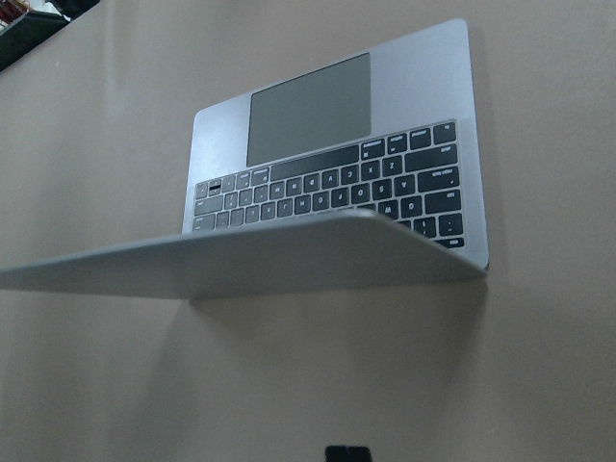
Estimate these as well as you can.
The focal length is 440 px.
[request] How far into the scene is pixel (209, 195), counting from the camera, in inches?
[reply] approx. 18.5 inches
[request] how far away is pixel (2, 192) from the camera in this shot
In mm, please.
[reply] approx. 750 millimetres
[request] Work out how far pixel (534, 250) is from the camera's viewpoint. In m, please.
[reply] approx. 0.301 metres
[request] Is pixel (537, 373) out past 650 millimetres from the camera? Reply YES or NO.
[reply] NO
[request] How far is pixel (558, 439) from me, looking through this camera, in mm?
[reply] approx. 268 millimetres
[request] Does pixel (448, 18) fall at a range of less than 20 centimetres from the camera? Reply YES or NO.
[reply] NO
